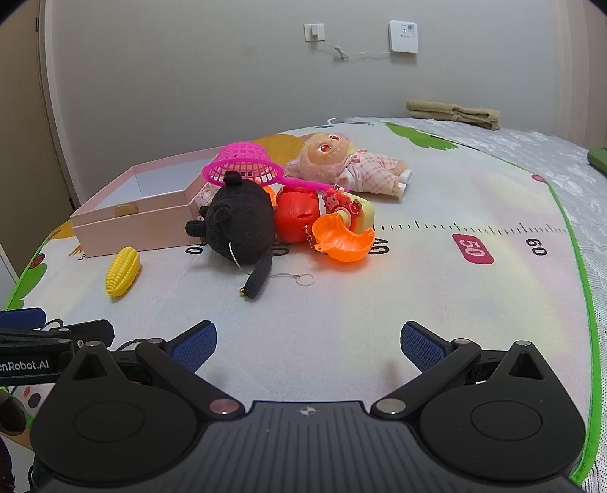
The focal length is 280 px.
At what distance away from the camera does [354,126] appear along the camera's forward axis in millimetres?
617

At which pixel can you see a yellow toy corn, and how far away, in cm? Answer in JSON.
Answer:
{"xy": [122, 271], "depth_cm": 24.3}

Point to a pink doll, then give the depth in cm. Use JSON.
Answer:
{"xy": [353, 163], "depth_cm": 35.9}

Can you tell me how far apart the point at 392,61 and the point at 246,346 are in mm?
1306

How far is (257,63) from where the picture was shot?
1.027m

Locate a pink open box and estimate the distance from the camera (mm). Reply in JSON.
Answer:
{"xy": [137, 224], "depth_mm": 289}

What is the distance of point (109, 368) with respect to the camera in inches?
2.38

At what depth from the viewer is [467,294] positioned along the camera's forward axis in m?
0.209

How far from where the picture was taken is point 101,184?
1304 millimetres

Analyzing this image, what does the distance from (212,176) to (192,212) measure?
0.170ft

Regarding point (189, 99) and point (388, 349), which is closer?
point (388, 349)

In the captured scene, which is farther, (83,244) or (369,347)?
(83,244)

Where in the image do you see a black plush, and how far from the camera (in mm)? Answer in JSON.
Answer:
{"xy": [241, 224], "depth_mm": 239}

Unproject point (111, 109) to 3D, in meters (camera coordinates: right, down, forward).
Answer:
(-1.028, -0.768, 1.065)

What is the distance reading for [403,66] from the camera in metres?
1.016

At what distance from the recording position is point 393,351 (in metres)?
0.178

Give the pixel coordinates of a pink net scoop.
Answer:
(243, 169)

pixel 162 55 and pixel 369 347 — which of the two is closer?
pixel 369 347

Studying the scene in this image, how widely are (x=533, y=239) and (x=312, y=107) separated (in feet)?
3.718

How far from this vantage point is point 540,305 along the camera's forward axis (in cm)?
18.4

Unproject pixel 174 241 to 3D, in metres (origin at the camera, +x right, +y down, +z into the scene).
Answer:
(-0.156, -0.016, 0.304)

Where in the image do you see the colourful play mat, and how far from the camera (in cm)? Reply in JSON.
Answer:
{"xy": [436, 296], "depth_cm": 21.2}

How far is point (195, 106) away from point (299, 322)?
129.7 cm
